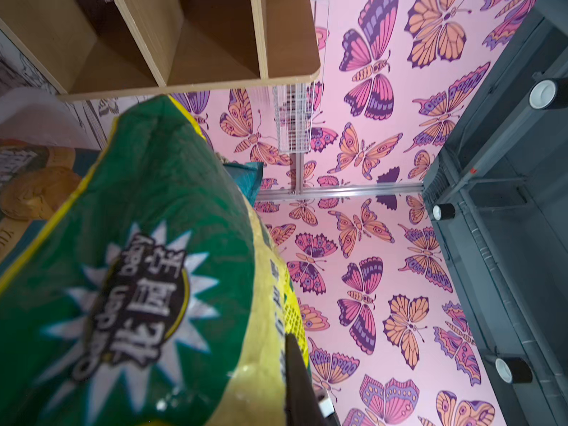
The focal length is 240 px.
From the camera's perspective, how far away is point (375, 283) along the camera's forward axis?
0.899 metres

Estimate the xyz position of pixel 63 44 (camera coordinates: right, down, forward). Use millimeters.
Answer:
(-327, -234, 349)

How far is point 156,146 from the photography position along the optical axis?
8.4cm

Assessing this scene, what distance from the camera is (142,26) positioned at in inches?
11.47

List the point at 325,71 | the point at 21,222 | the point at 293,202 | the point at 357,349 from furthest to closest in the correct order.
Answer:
the point at 293,202, the point at 357,349, the point at 325,71, the point at 21,222

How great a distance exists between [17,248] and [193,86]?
274mm

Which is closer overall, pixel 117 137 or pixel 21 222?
pixel 117 137

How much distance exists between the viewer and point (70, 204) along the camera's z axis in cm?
6.9

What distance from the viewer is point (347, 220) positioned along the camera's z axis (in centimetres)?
103.3

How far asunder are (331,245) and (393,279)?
25.3cm

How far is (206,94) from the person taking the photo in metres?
0.686

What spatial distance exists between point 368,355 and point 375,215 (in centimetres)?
49.9

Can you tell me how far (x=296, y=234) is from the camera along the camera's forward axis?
1.015m

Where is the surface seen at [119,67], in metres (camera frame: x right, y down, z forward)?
(-0.261, -0.216, 0.376)

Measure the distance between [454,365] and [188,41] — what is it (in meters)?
1.063

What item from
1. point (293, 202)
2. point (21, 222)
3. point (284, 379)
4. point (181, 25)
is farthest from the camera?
point (293, 202)

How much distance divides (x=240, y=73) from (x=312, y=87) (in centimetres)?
39.8

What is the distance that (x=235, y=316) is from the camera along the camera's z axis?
64 millimetres

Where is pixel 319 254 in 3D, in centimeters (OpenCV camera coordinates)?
(14.1, 15.4, 96.6)

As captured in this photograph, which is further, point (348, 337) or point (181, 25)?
point (348, 337)

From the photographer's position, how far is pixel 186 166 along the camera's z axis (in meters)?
0.082

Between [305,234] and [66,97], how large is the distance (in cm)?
81.3

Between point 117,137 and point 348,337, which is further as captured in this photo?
point 348,337
